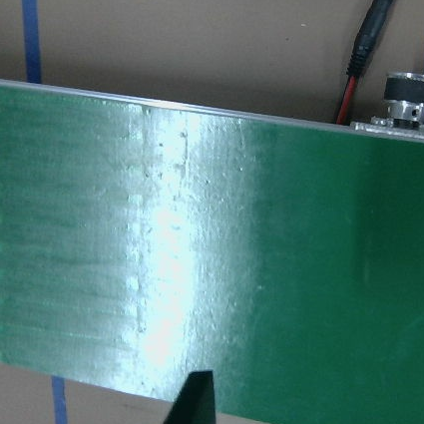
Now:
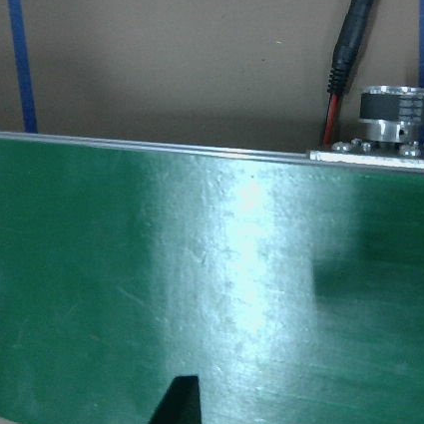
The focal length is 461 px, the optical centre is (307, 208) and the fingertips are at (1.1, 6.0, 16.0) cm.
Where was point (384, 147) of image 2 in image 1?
[403, 124]
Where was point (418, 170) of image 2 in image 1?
out of view
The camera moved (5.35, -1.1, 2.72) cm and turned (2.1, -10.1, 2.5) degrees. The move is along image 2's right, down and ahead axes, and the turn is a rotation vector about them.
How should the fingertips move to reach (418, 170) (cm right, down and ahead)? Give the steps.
Match in image 1: out of view, so can't triangulate
Depth by eye ≈ 15.4 cm
Right of the camera = (x − centre x) × depth / focal length = (418 − 307) × 15.4 / 461 = 3.7 cm
Down from the camera = (y − centre y) × depth / focal length = (170 − 208) × 15.4 / 461 = -1.3 cm
Offset = (right, down, depth) − fingertips = (3.7, -1.3, 15.4) − (1.1, 6.0, 16.0) = (2.6, -7.3, -0.6) cm
Would the fingertips close on that exact spot? no
